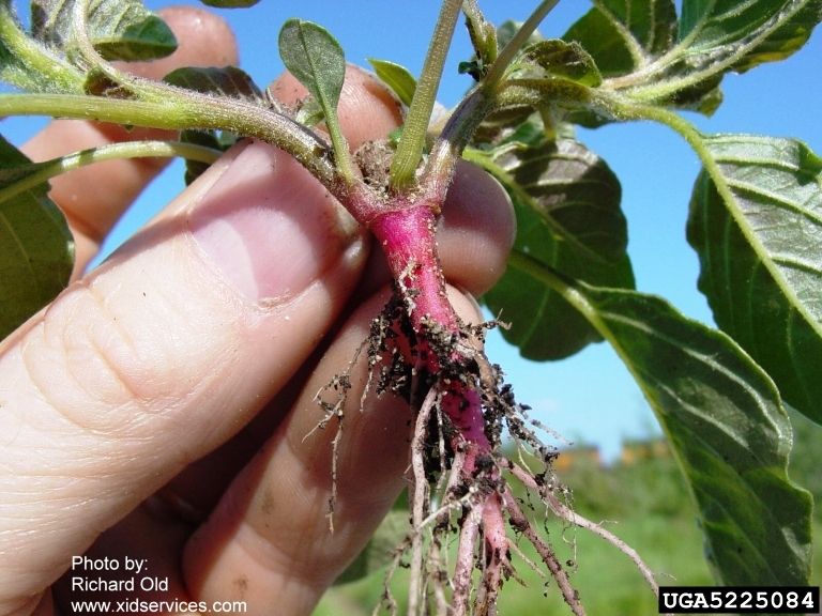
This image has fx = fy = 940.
Edge to edge, the thin white root near [587, 525] spans 0.1 cm.
In this image, the depth of the green leaf near [711, 431] is roughly 10.5 cm.
Measured from the camera, the thin white root near [587, 525] is 9.5 cm away.
The distance from the thin white root near [587, 525] to the green leaf near [711, 431] is 2.1 cm.
